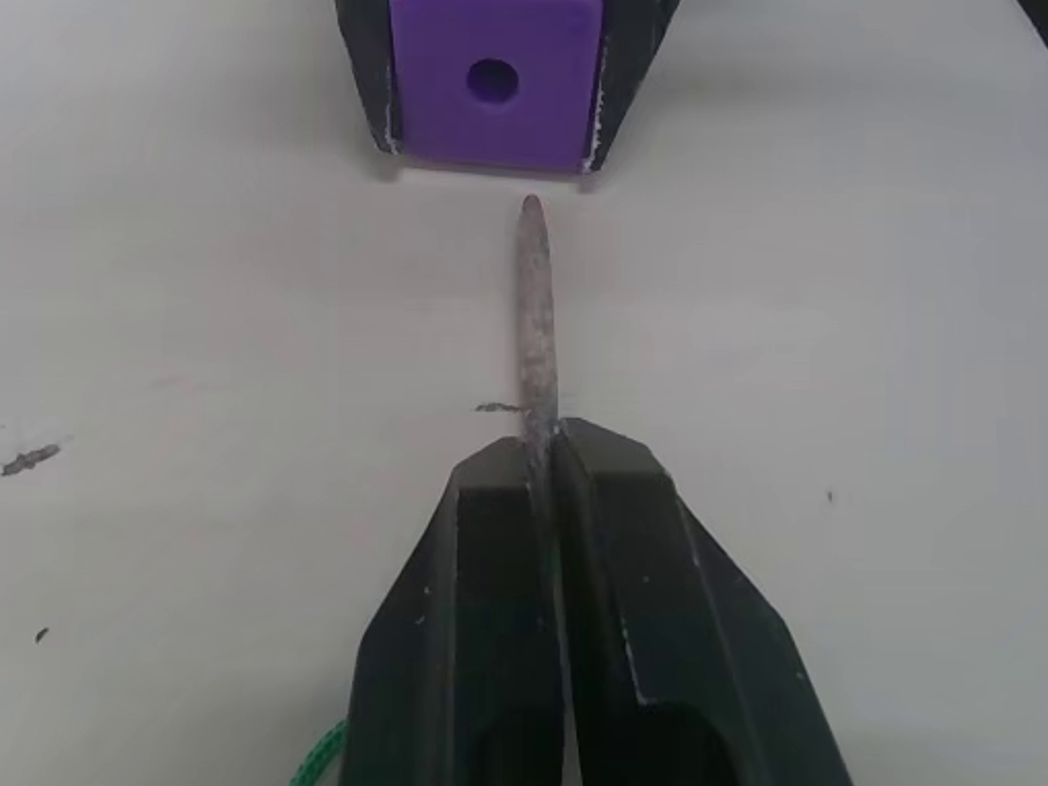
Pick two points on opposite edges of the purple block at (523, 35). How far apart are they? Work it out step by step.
Physical size ≈ 2.9 cm
Endpoints: (392, 26), (597, 41)
Size in the image = √((597 - 392)² + (41 - 26)²) = 206 px
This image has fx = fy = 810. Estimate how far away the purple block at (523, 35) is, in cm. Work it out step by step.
Distance = focal length × physical size / size in the image = 810 × 2.9 / 206 = 11.4 cm
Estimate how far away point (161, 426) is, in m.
0.110
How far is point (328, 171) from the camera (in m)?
0.134
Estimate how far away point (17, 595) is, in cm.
9.9
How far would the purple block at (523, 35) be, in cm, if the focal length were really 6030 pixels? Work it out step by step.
Distance = focal length × physical size / size in the image = 6030 × 2.9 / 206 = 84.9 cm
